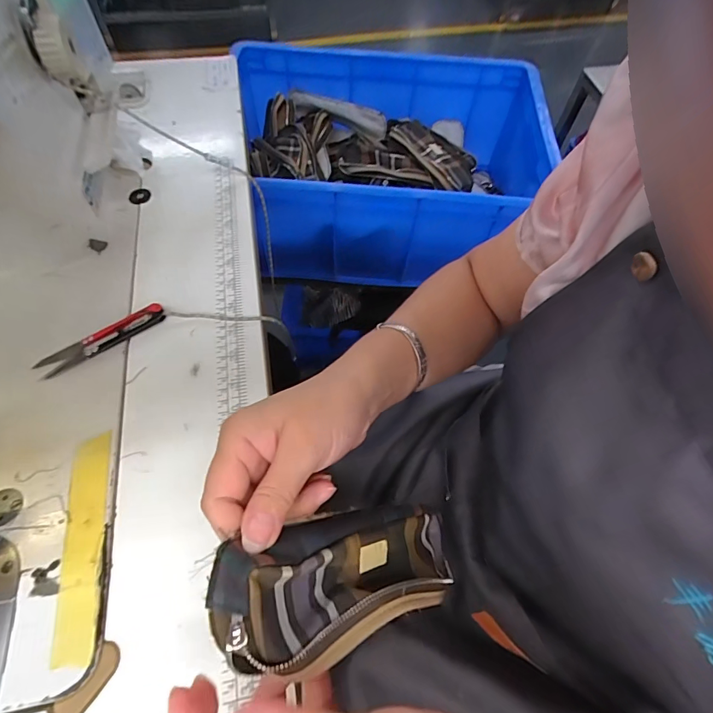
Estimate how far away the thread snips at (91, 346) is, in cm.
34.9
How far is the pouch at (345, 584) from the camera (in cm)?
25.2
